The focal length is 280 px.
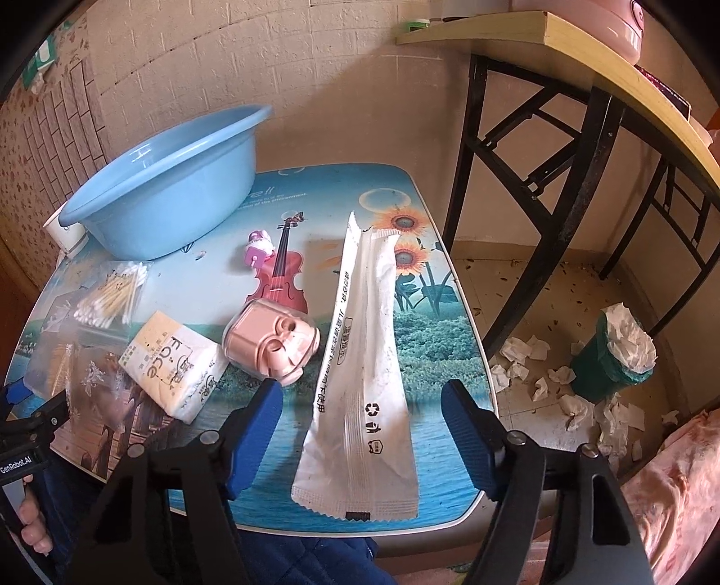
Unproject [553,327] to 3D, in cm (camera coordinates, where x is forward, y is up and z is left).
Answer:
(78.0, -6.3, -66.5)

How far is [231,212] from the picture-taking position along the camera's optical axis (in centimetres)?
23.3

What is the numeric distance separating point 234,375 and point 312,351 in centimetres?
5.0

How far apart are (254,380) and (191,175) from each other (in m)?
0.158

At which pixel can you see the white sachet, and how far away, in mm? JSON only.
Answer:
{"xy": [365, 396], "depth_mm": 113}

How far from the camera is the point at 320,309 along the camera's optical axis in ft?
0.554

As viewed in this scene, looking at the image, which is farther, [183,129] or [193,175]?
[183,129]

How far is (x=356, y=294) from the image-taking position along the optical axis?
152mm

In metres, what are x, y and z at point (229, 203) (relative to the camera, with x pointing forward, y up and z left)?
(0.221, 0.098, 0.121)

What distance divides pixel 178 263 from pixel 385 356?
0.203 metres

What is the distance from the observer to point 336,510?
8.8 cm

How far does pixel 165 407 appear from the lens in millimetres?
106

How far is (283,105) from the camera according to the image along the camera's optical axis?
53.4 cm

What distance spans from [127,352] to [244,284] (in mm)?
97

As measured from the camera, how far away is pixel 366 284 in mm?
154

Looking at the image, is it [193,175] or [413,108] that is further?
[413,108]

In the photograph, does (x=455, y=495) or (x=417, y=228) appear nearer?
(x=455, y=495)

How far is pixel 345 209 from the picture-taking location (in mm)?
241
